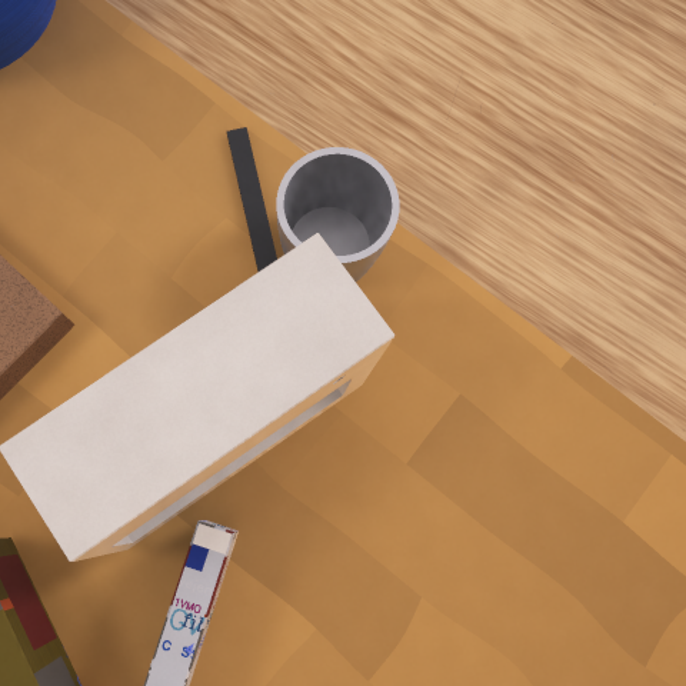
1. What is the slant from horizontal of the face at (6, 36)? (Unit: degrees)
75
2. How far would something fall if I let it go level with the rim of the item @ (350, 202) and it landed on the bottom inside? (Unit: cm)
5
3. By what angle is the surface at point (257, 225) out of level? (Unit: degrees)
1
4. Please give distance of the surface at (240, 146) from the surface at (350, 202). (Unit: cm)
6
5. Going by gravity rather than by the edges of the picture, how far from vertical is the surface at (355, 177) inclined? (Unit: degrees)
3
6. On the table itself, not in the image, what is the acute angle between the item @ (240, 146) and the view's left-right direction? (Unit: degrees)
77
